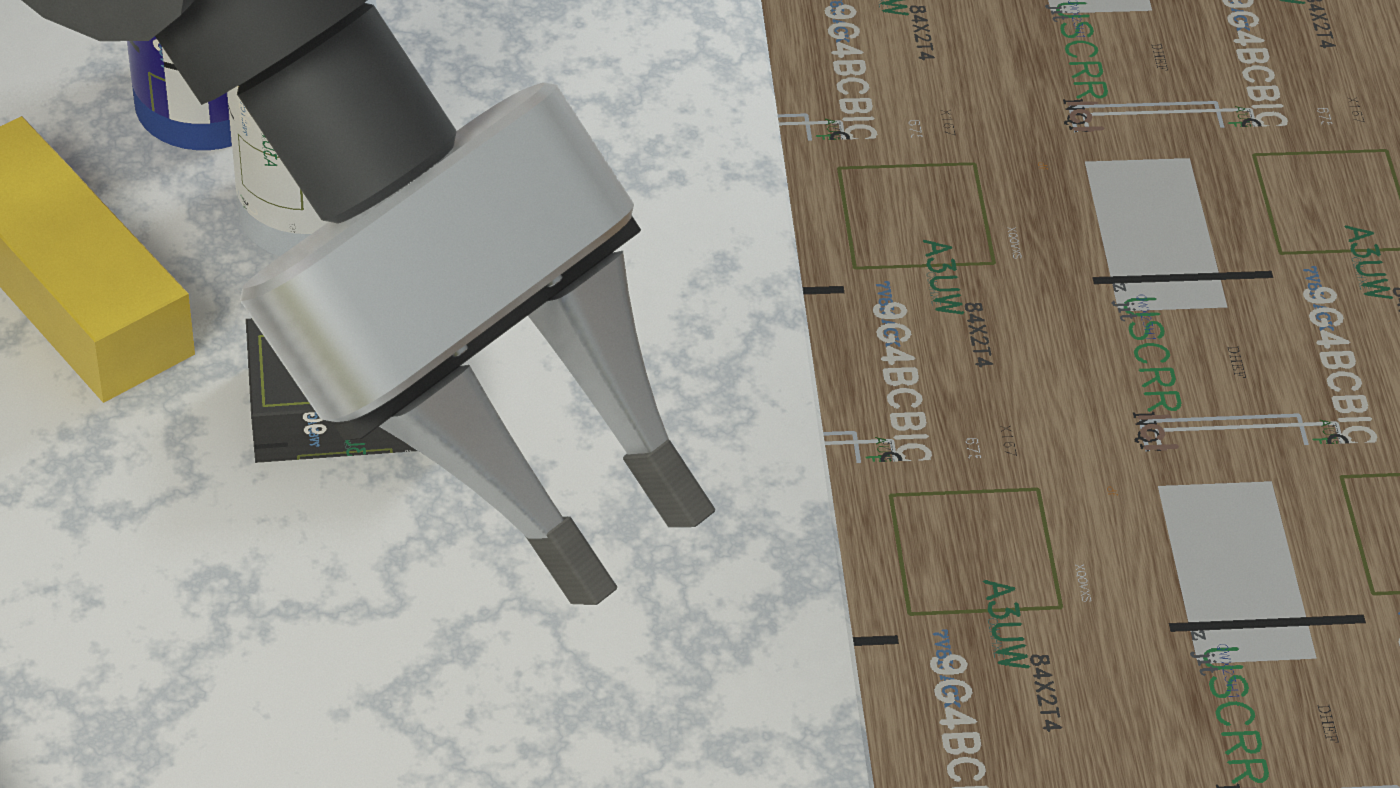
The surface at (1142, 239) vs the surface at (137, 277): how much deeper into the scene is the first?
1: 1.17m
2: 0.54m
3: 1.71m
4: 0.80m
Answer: 1
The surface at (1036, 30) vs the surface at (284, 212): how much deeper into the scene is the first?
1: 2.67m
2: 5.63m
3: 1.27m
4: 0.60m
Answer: 3
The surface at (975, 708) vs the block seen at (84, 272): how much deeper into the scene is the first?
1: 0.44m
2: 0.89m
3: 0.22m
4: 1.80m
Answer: 2
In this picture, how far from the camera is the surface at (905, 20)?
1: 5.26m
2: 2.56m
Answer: 2
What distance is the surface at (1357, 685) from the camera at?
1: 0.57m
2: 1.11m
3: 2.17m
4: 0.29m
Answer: 3
